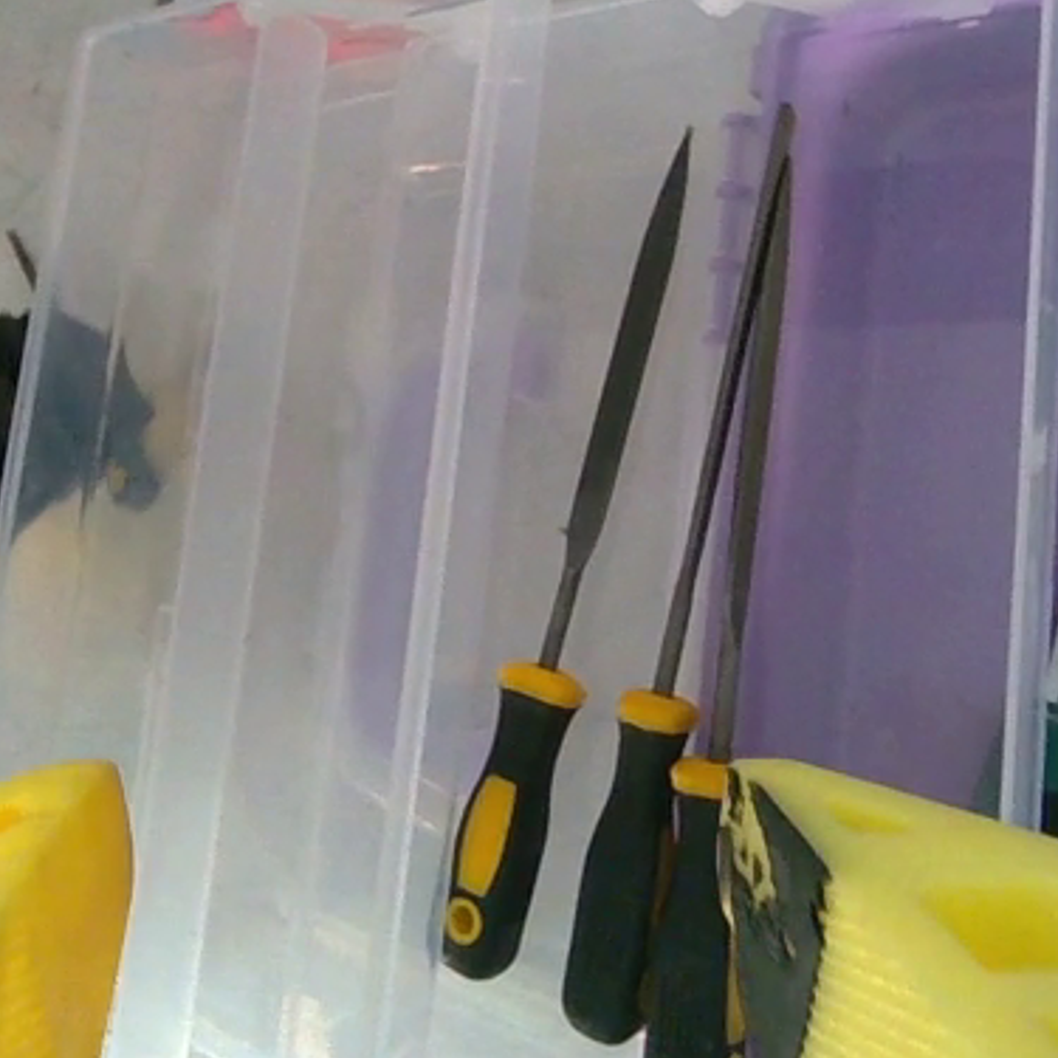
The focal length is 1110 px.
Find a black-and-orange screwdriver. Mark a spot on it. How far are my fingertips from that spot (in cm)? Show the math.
Where the fingertips would meet: at (422, 819), depth ≈ 9.3 cm
Black-and-orange screwdriver: at (503, 833), depth ≈ 21.3 cm
Ahead = object depth - fingertip depth = 21.3 - 9.3 = 12.0 cm
Right of the fingertips ≈ 1.8 cm
Down from the fingertips ≈ 4.8 cm
Total distance = √(ahead² + right² + down²) = √(12.0² + 1.8² + 4.8²) = 13.0 cm
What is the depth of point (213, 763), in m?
0.230
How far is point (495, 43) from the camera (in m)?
0.201
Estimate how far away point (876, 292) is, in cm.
27.4
